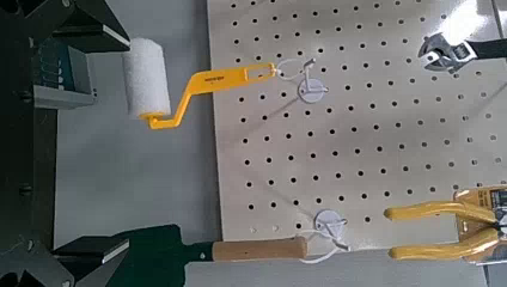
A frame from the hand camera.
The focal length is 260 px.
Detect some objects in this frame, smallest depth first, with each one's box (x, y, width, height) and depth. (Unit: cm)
1. yellow handled pliers: [384, 201, 123, 60]; 23.7 cm
2. yellow paint roller: [123, 38, 153, 91]; 25.8 cm
3. beige pegboard: [208, 0, 299, 250]; 33.8 cm

